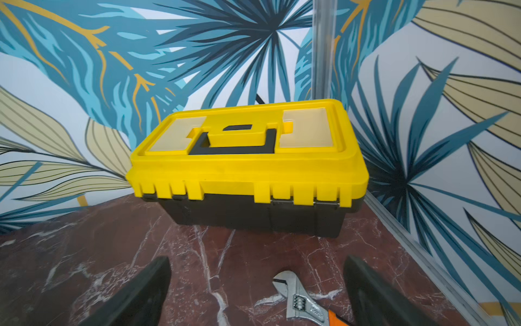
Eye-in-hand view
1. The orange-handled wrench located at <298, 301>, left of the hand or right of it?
Right
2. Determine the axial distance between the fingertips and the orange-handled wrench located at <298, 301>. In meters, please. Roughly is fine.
About 0.09m
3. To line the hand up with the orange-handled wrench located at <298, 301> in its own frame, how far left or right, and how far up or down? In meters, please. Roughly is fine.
Right 0.06m and down 0.20m
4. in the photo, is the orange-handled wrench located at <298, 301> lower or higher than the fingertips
Lower
